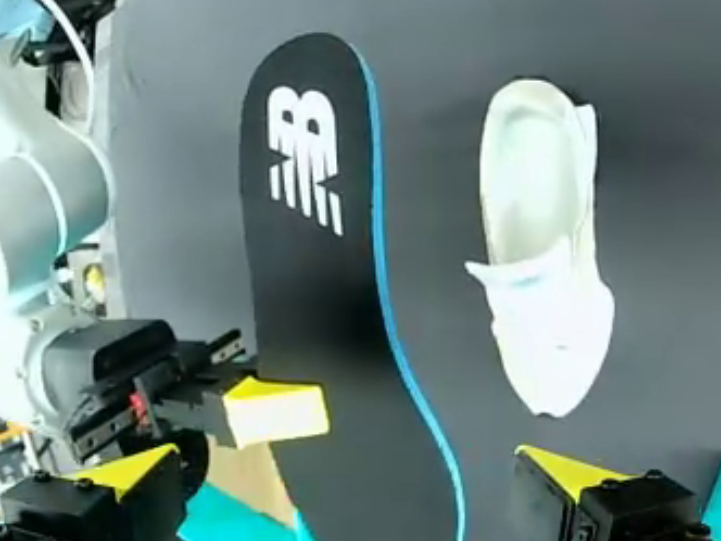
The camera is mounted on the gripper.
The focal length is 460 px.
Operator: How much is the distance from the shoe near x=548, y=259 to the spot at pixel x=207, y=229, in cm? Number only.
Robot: 52.5
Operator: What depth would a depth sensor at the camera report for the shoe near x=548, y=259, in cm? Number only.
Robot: 25.8
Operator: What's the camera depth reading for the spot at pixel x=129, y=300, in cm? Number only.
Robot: 83.0
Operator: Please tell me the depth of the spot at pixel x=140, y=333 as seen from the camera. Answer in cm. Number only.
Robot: 23.7
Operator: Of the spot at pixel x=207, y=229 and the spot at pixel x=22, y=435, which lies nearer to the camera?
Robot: spot at pixel x=207, y=229
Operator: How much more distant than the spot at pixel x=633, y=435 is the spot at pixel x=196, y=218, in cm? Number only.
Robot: 29.2
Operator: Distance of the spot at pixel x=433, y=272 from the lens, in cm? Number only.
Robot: 47.2
